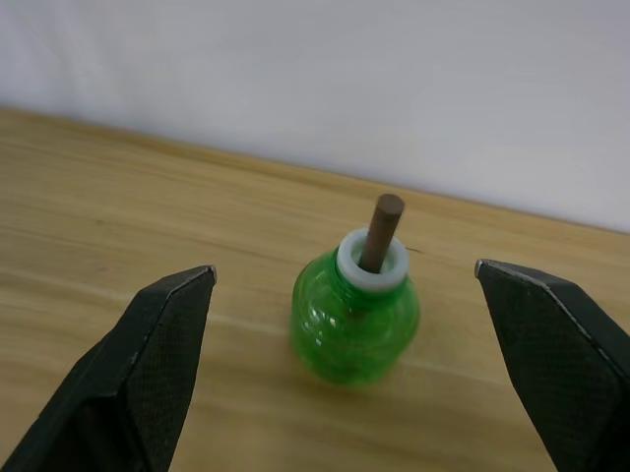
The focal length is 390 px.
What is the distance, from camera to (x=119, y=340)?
0.210ft

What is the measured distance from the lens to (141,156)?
193 mm

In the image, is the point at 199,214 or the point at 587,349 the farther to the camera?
the point at 199,214

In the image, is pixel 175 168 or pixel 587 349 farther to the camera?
pixel 175 168

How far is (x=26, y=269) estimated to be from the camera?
145mm

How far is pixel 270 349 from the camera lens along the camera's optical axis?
0.434 ft

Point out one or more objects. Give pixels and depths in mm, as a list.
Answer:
- green liquid bottle (354, 317): 104 mm

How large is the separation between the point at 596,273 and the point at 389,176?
4.36 inches

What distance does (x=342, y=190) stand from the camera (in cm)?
19.4

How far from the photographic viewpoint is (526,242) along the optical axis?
18.6cm

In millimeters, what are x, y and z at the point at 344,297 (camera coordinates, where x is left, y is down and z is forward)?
(-7, 16, 102)

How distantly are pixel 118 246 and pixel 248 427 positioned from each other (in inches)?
3.61

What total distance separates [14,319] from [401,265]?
5.24 inches

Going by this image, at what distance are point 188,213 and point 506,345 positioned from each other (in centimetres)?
13.6

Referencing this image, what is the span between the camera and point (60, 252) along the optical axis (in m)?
0.152

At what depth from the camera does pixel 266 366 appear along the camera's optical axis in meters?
0.127

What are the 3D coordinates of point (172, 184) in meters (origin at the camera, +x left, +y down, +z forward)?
(0.068, -0.024, 0.184)

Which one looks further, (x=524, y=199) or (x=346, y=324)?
(x=524, y=199)
